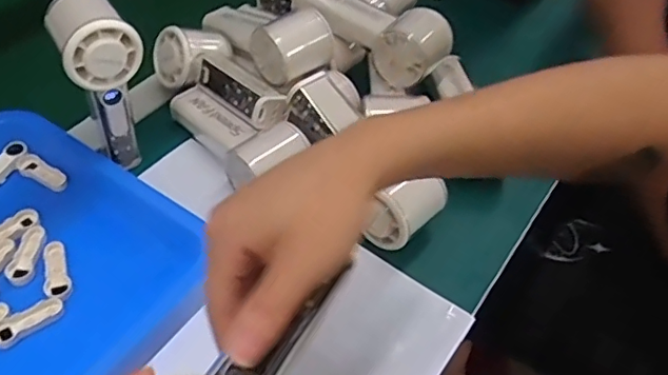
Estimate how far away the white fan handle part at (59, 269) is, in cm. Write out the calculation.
Endpoints: (57, 241), (57, 297)
Physical size ≈ 4.3 cm
Size in pixels = 297 − 241 = 56 px
Focal length ≈ 590 px
Depth = focal length × physical size ÷ size in pixels = 590 × 4.3 ÷ 56 = 45.3 cm
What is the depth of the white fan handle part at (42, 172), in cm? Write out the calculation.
Endpoints: (20, 160), (65, 187)
Physical size ≈ 4.6 cm
Size in pixels = √((65 − 20)² + (187 − 160)²) = 52 px
Depth = focal length × physical size ÷ size in pixels = 590 × 4.6 ÷ 52 = 52.2 cm
